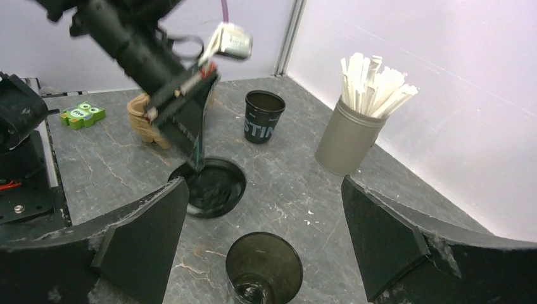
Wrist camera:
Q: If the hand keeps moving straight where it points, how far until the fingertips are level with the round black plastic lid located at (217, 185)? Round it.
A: ~4 in.
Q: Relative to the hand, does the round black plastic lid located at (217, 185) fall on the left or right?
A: Left.
